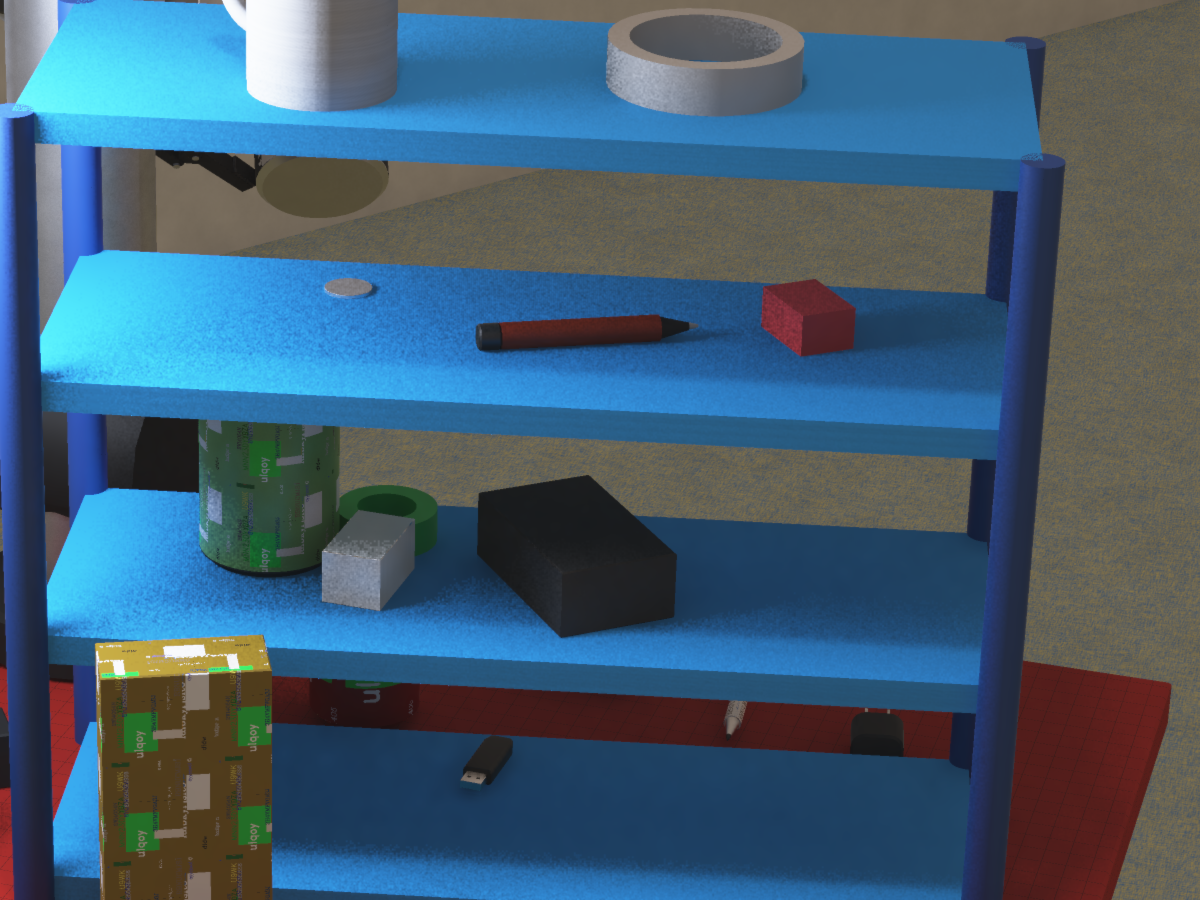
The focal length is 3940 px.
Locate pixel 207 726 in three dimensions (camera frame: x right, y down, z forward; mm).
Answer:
(-193, 136, 1938)

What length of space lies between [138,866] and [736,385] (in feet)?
1.254

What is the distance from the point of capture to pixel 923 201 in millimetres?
5640

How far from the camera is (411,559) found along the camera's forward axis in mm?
2080

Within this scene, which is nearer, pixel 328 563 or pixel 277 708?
pixel 328 563

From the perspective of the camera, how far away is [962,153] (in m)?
1.878

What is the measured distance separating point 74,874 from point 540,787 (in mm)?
265

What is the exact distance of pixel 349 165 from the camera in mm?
2499

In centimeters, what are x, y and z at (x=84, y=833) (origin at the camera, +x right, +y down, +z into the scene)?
(-27.5, 20.4, 210.0)

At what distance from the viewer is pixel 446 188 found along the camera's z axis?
5596 millimetres

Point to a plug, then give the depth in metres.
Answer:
(486, 762), 2.167 metres

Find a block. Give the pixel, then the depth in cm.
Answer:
(808, 317), 199.9 cm

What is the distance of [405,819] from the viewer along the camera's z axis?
2.126 metres

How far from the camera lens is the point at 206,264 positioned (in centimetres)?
209.7

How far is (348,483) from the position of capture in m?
4.684

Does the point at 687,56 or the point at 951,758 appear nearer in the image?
the point at 687,56

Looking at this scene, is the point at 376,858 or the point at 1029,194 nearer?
the point at 1029,194

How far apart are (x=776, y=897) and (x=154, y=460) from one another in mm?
459

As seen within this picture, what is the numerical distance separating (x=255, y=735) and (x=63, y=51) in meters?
0.355
